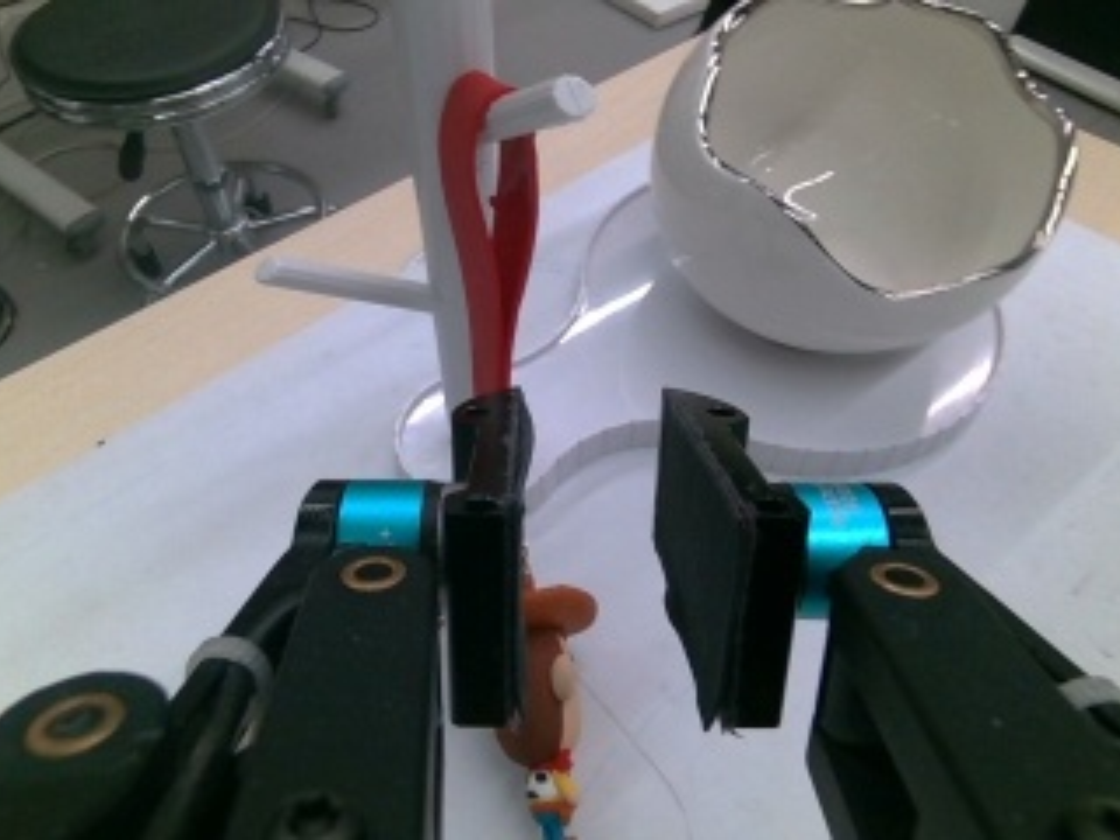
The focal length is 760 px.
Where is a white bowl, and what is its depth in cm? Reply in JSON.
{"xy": [866, 155], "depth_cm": 29.6}
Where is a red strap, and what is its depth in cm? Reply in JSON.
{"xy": [495, 253], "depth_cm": 16.9}
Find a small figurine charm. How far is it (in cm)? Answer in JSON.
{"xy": [540, 740], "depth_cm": 19.5}
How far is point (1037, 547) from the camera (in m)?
0.251
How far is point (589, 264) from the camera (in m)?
0.319
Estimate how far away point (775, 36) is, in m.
0.260
